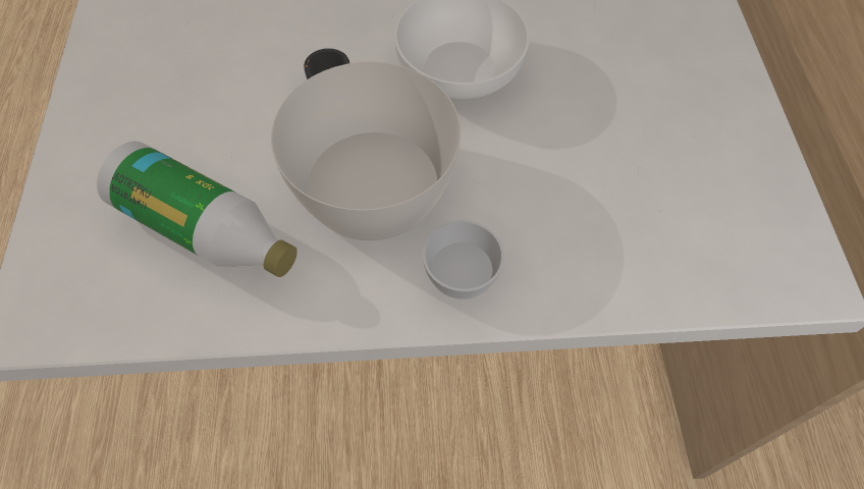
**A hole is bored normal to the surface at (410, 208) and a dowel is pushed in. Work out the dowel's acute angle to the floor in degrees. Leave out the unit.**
6

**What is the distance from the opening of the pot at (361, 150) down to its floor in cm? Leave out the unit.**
8.0

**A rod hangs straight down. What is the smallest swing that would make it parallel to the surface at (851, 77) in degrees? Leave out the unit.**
0

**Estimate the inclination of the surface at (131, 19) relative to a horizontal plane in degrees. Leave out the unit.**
0

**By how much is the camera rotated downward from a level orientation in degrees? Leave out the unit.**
60

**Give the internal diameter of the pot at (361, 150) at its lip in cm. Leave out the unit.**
16.5

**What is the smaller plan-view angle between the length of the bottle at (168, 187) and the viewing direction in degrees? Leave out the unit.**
61

